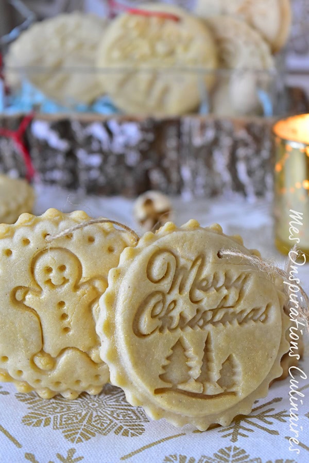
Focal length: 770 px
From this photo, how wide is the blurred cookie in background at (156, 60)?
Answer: 0.073 metres
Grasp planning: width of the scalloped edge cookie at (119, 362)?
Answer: 0.067 metres
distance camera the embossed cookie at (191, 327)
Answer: 0.270 metres
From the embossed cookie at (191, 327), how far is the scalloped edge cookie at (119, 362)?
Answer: 0.028 metres
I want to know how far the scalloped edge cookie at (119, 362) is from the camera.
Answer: 0.261 metres
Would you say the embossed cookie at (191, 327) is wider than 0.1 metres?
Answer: no
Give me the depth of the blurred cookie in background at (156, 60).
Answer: 0.503 metres
